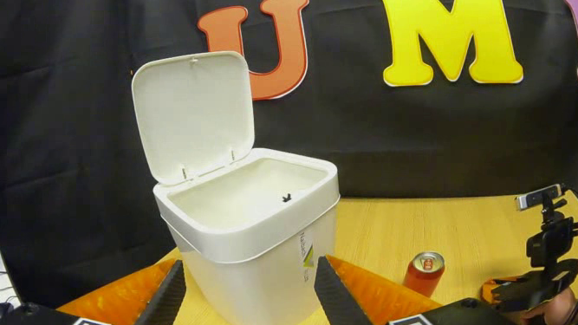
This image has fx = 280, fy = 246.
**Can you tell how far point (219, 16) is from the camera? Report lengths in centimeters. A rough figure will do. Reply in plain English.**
It's roughly 61 centimetres from the lens.

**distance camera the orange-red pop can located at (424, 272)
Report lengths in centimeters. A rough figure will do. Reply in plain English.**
The orange-red pop can located at (424, 272) sits about 33 centimetres away.

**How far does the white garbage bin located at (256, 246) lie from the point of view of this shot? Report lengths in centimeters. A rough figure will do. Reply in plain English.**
25 centimetres.

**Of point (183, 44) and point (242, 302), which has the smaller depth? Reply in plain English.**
The nearer one is point (242, 302).

